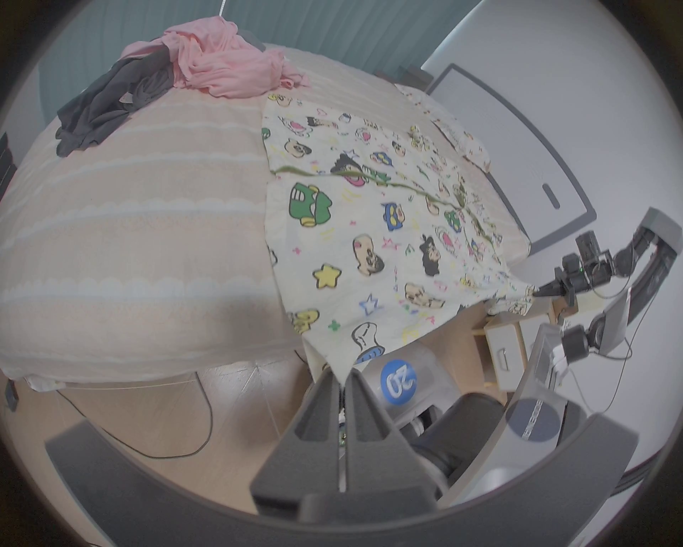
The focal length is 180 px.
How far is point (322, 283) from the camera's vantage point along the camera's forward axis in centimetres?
14.7

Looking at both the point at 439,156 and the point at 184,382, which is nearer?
the point at 184,382

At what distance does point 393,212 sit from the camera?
0.741 ft

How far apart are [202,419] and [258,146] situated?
619 millimetres

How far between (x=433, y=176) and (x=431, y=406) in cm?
55.8

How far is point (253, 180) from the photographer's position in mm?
171

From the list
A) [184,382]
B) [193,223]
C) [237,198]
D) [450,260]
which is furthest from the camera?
[184,382]

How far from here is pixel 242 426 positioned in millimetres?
370

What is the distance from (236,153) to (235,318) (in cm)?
18.7

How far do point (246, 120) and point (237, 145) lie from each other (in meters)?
0.075

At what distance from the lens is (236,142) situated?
7.17 inches

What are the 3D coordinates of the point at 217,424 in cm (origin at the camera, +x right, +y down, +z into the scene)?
(-32.7, 40.0, 34.3)

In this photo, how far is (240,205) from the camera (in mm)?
155

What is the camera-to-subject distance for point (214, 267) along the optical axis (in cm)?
13.0

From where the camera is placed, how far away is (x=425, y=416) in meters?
0.374

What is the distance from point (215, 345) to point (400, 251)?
0.690 feet

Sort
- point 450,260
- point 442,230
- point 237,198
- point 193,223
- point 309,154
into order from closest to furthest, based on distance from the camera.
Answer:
point 193,223 < point 237,198 < point 309,154 < point 450,260 < point 442,230

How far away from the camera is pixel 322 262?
15.6cm

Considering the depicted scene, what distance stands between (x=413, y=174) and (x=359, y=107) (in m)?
0.281

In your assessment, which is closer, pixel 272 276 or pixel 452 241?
pixel 272 276

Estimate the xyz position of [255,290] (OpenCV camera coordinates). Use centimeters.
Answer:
(-7.0, 1.4, 14.2)

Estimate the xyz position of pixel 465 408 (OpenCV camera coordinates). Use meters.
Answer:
(0.213, 0.230, 0.231)

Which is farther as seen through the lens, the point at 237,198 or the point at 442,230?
the point at 442,230
